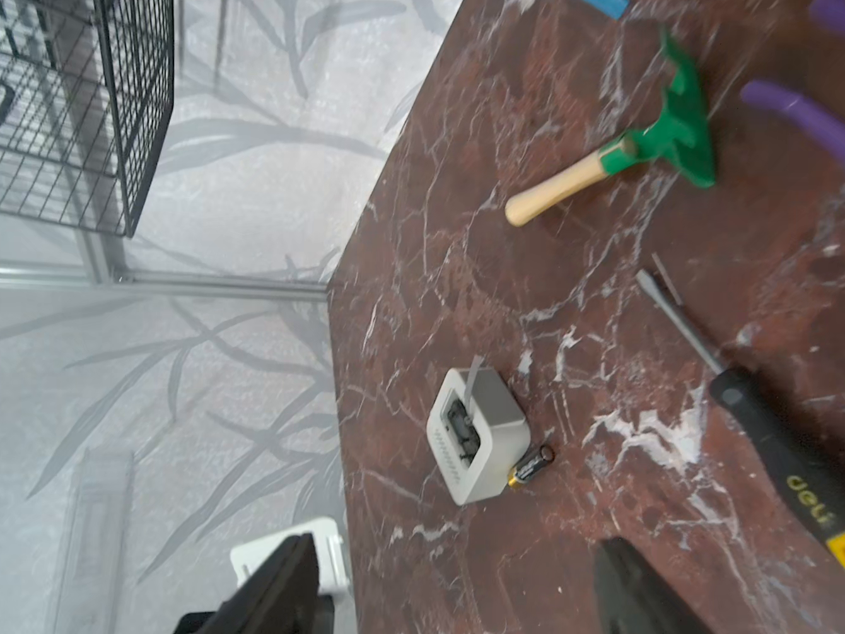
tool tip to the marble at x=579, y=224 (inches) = 10.1
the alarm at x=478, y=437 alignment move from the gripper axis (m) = right 0.021, down 0.163
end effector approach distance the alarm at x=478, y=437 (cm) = 21.5
